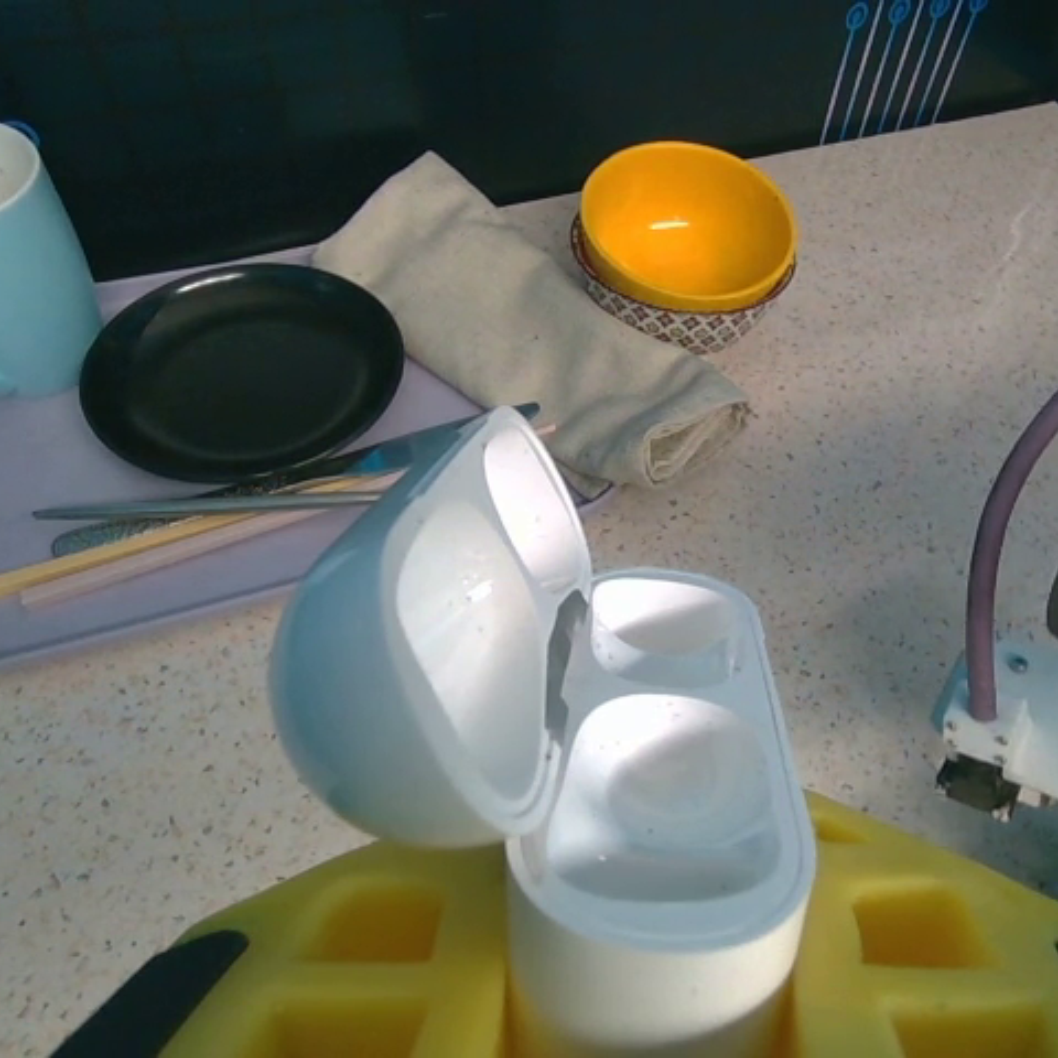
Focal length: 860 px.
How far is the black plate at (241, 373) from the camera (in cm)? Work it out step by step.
Physical size ≈ 14.8 cm
Edge pixels: (85, 410), (397, 332)
Apparent size = √((397 − 85)² + (410 − 332)²) = 322 px
Distance = focal length × physical size ÷ apparent size = 860 × 14.8 ÷ 322 = 39.5 cm
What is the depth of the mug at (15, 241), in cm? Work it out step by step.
Physical size ≈ 11.7 cm
Edge pixels: (15, 131), (15, 393)
Apparent size = 393 − 131 = 262 px
Distance = focal length × physical size ÷ apparent size = 860 × 11.7 ÷ 262 = 38.4 cm
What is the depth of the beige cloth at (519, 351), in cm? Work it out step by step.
Physical size ≈ 8.0 cm
Edge pixels: (478, 403), (574, 282)
Apparent size = √((574 − 478)² + (403 − 282)²) = 154 px
Distance = focal length × physical size ÷ apparent size = 860 × 8.0 ÷ 154 = 44.7 cm
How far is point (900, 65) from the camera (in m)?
0.62
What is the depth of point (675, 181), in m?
0.47
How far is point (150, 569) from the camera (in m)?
0.37
